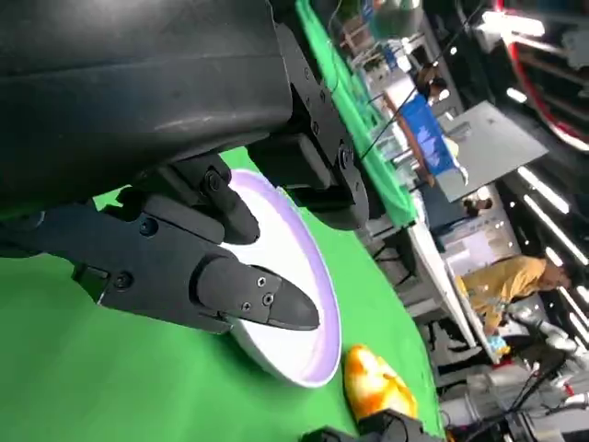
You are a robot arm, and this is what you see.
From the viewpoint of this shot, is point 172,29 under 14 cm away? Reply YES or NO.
YES
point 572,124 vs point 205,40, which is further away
point 572,124
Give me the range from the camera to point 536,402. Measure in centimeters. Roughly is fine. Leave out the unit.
209
